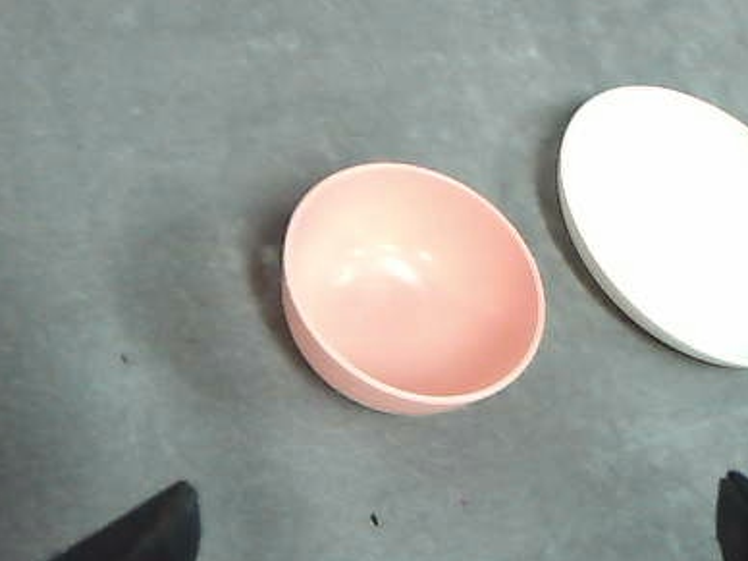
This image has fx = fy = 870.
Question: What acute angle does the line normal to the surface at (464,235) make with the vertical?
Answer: 65°.

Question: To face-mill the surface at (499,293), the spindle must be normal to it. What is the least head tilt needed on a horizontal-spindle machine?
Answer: 32°.

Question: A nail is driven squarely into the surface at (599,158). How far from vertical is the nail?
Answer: 25°.

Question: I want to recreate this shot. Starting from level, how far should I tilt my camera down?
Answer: 54°.

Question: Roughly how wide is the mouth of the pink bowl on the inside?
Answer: 116 mm.

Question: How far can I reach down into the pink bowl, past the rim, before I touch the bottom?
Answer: 51 mm.

